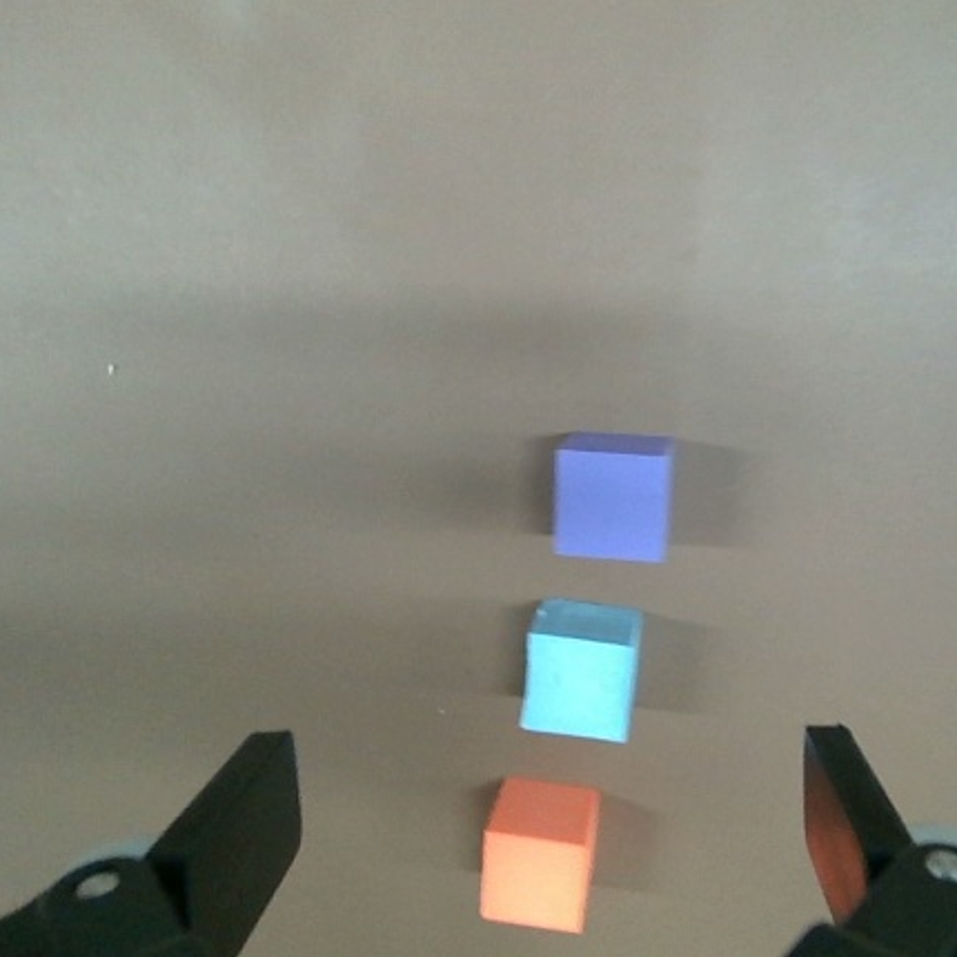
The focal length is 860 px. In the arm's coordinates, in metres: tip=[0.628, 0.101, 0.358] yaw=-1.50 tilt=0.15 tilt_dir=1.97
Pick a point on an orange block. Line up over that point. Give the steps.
Orange block: at (541, 835)
Going straight down, the gripper lands at: (671, 429)
Offset right in the image ≈ -0.078 m
Offset up in the image ≈ -0.245 m
Image right, in the arm's axes = (cos(yaw), sin(yaw)) = (cos(-1.50), sin(-1.50)) = (0.071, -0.997)
Image up, in the arm's axes = (-sin(yaw), cos(yaw)) = (0.997, 0.071)
Move = offset right * image right + offset up * image up = -0.078 * (0.071, -0.997) + (-0.245) * (0.997, 0.071) = (-0.250, 0.060) m
Target = tip + move = (0.628, 0.101) + (-0.250, 0.060) = (0.378, 0.161) m
Distance to move = sqrt((-0.250)^2 + 0.060^2) = 0.257 m
Lined up before moving (within 0.02 m)? 0.257 >= 0.02, so no
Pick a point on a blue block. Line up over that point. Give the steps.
Blue block: at (581, 679)
Going straight down, the gripper lands at: (671, 429)
Offset right in the image ≈ -0.049 m
Offset up in the image ≈ -0.136 m
Image right, in the arm's axes = (cos(yaw), sin(yaw)) = (cos(-1.50), sin(-1.50)) = (0.071, -0.997)
Image up, in the arm's axes = (-sin(yaw), cos(yaw)) = (0.997, 0.071)
Move = offset right * image right + offset up * image up = -0.049 * (0.071, -0.997) + (-0.136) * (0.997, 0.071) = (-0.139, 0.039) m
Target = tip + move = (0.628, 0.101) + (-0.139, 0.039) = (0.489, 0.140) m
Distance to move = sqrt((-0.139)^2 + 0.039^2) = 0.144 m
Lined up before moving (within 0.02 m)? 0.144 >= 0.02, so no
